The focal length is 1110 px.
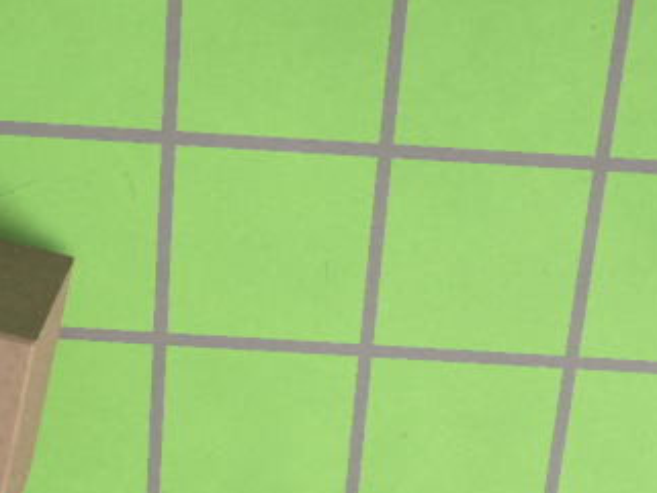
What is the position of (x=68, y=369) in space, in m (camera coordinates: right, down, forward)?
(-0.063, 0.030, 0.266)

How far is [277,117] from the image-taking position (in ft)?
0.818

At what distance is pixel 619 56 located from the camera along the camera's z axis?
25.0cm

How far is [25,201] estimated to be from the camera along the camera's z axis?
25.1cm

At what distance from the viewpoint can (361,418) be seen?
0.902 feet

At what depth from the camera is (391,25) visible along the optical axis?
24.5 centimetres

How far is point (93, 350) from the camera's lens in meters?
0.264

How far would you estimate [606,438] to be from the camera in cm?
28.1

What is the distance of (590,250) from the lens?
265 mm

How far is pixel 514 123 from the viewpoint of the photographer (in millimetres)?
254
